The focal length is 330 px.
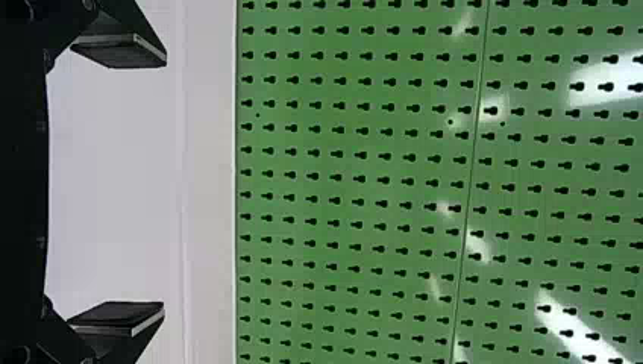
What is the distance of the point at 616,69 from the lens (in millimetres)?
600

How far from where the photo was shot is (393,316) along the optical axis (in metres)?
0.72

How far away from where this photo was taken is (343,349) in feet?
2.43

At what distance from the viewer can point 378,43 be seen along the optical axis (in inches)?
25.72

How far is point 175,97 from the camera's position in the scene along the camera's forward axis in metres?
0.49

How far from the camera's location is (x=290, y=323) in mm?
756

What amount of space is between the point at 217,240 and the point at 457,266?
0.50 m

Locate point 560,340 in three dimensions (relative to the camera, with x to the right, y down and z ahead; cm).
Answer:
(49.2, 32.3, 67.1)

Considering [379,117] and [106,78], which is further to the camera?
[379,117]

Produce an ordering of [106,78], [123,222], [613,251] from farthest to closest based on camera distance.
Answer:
[613,251], [123,222], [106,78]

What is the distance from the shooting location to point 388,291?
0.71 m

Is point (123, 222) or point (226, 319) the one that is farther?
point (226, 319)

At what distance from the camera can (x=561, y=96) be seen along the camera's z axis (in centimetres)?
61.8

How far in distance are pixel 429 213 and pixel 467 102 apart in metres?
0.23

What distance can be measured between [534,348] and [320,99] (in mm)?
688

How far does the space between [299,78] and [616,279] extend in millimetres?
755

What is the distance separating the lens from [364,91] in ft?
2.19

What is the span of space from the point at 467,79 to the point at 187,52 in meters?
0.51

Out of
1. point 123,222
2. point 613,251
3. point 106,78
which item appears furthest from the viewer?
point 613,251

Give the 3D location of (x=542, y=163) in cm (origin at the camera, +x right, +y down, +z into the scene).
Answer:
(43.4, -4.4, 64.3)

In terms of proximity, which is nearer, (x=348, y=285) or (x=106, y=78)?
(x=106, y=78)

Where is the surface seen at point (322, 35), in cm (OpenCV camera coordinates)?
(-0.2, -30.5, 66.6)

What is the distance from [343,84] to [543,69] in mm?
383
